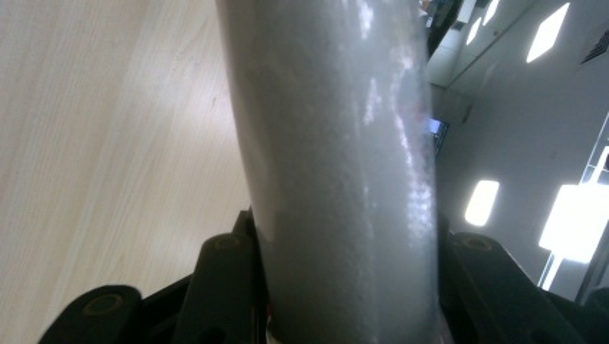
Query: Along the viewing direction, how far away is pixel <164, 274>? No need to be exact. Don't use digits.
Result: thirty-seven centimetres
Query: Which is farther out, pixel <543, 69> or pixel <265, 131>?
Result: pixel <543, 69>
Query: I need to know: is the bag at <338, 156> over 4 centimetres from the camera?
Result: yes
